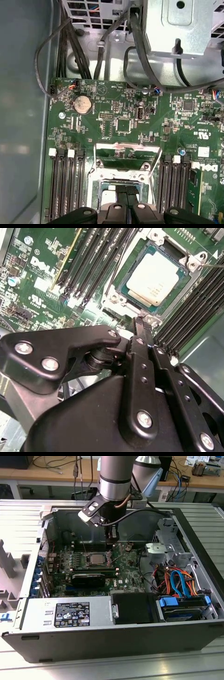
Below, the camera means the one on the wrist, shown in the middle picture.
<question>Quick check: the cpu at column 156, row 277 wider than 1.7 cm?</question>
<answer>Yes.</answer>
<question>What's the camera's distance to the cpu at column 156, row 277 (centimetres)?</question>
<answer>Somewhere near 18.4 cm.</answer>
